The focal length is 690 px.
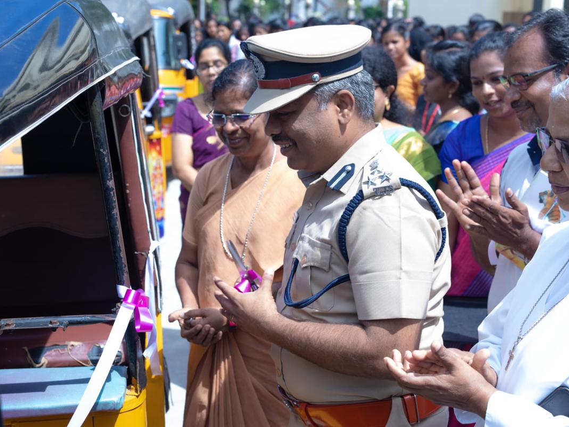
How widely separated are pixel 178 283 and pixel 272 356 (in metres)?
0.82

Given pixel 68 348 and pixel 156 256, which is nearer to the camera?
pixel 68 348

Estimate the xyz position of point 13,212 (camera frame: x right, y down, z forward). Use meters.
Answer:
(-1.25, 0.00, 3.18)

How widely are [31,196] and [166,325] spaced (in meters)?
2.28

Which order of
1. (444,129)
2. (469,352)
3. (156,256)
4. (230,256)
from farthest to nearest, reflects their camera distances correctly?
1. (444,129)
2. (156,256)
3. (230,256)
4. (469,352)

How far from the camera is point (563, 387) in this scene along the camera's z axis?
4.53 ft

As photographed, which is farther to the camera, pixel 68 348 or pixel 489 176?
pixel 489 176

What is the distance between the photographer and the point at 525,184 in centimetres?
254

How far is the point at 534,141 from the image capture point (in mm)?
2579

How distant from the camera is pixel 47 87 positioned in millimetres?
1669

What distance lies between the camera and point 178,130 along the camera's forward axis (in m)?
4.68

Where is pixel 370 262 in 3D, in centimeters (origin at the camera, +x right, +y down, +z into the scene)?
(21, 12, 171)

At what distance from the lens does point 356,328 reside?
5.77 feet

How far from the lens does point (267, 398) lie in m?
2.56

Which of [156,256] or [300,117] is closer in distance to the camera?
[300,117]

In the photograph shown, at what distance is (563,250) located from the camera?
5.56ft

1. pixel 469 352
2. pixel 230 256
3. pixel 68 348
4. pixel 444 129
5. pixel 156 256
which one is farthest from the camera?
pixel 444 129

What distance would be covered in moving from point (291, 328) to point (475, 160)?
1.74 metres

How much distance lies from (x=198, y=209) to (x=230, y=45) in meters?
10.6

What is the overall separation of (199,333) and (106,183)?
0.77 m

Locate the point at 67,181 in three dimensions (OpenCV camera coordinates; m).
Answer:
(-1.03, -0.15, 3.27)

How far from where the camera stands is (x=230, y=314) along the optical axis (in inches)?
80.1

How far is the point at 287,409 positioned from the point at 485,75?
2.02m
